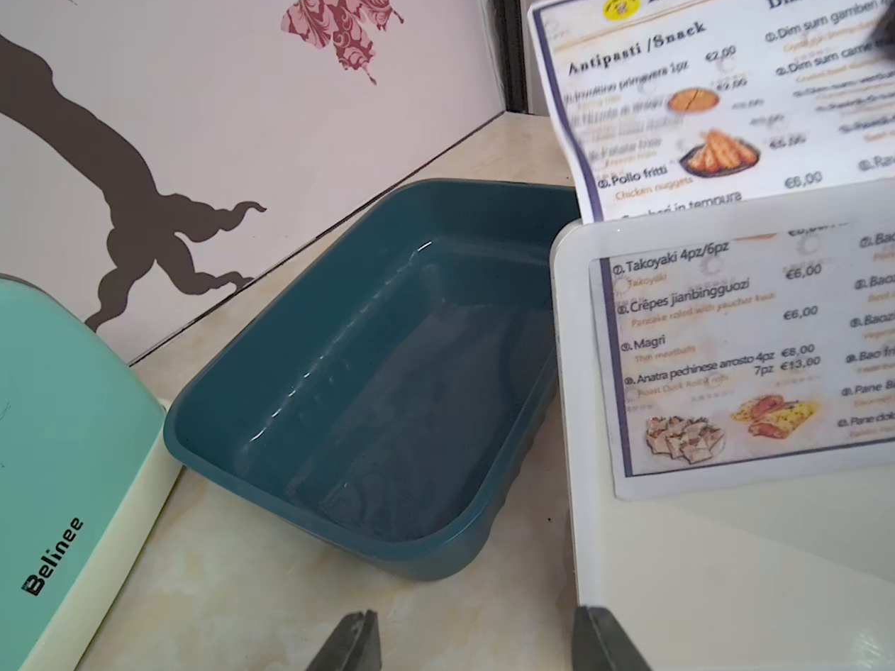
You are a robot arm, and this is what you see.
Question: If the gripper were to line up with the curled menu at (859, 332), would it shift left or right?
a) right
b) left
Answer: a

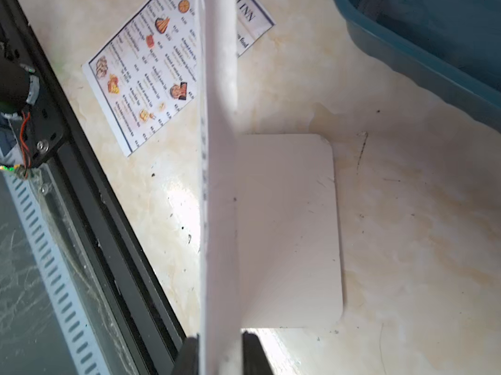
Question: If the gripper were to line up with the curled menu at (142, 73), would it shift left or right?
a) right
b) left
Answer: b

